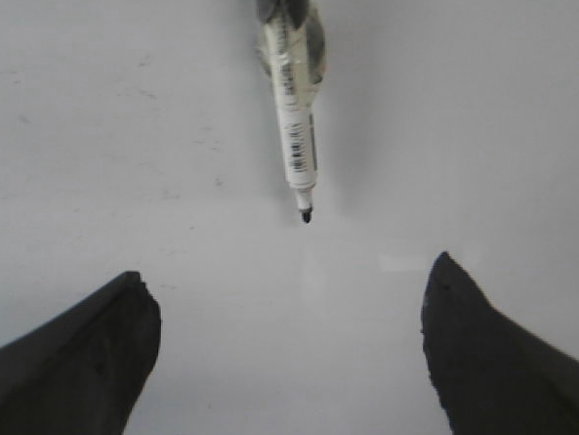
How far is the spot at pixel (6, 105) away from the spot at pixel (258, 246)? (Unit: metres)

They're about 0.138 metres apart.

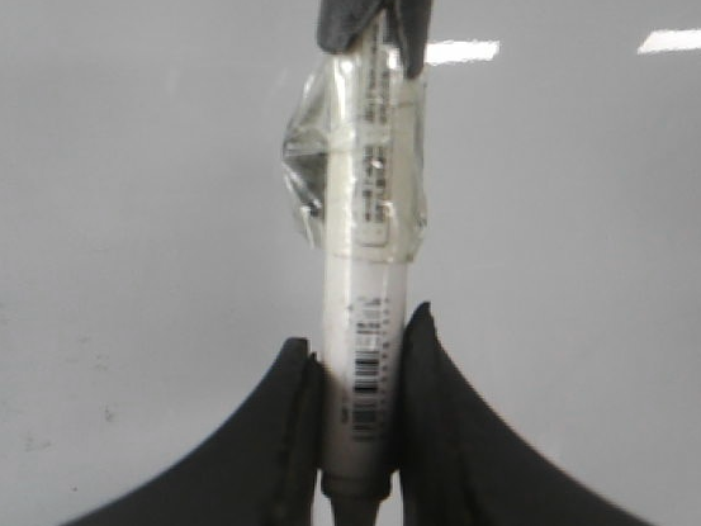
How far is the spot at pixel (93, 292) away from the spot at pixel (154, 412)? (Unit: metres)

They're about 0.049 metres apart.

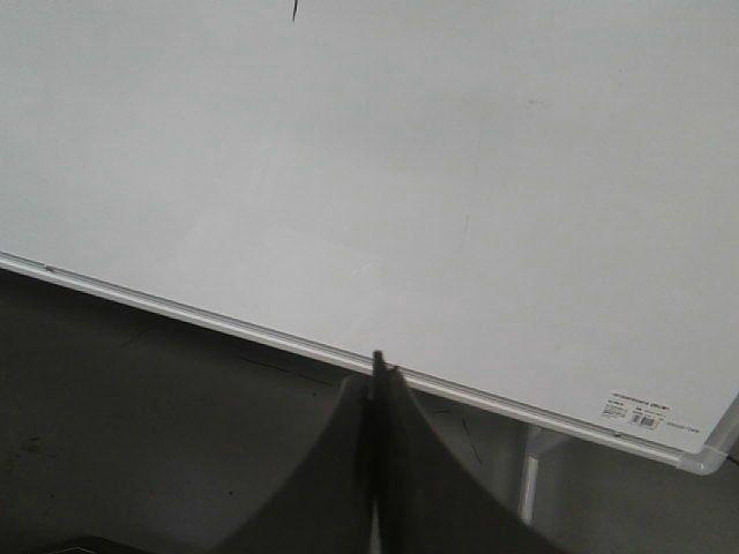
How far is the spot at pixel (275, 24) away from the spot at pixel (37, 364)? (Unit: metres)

They're about 1.091 metres apart.

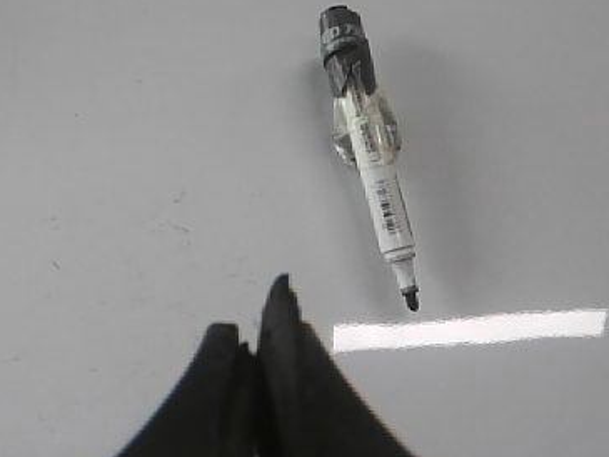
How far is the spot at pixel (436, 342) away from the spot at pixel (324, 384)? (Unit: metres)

They're about 0.266 metres apart.

